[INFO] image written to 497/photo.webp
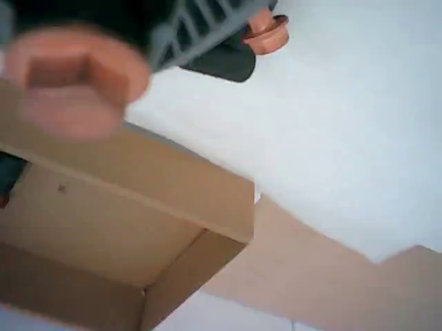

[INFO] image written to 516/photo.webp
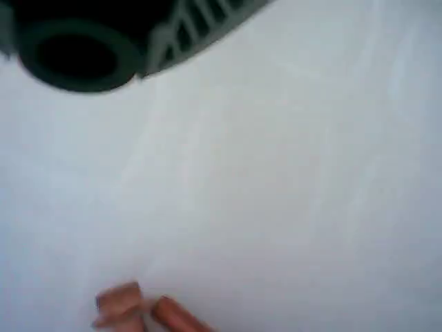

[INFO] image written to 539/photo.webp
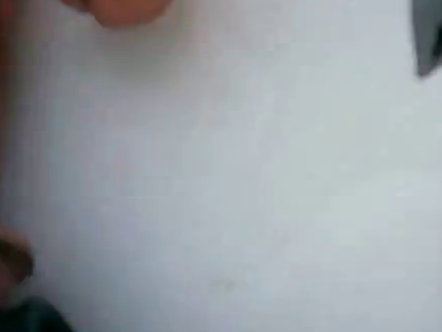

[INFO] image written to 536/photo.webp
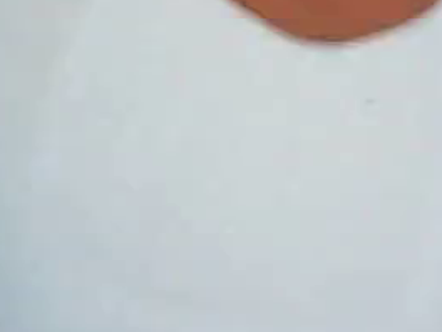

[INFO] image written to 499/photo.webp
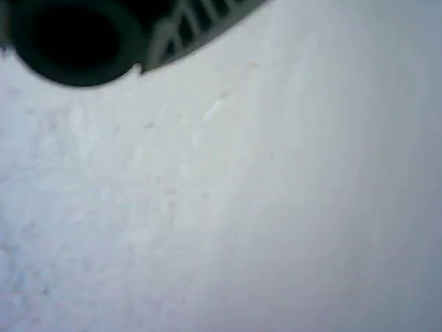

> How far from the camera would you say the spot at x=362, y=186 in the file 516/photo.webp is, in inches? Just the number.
9.7
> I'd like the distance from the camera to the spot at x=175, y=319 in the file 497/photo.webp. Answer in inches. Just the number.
9.2
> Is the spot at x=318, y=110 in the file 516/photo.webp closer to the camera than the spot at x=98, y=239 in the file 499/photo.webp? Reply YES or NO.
YES
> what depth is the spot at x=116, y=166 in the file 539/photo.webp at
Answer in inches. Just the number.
6.3
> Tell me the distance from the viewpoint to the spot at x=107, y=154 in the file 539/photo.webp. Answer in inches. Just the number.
6.3
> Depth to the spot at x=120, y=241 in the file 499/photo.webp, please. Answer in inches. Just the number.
11.0
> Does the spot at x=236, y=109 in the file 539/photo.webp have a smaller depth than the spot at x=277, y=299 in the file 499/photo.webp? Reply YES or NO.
YES
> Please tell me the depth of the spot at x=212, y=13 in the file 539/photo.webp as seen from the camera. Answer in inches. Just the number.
5.6
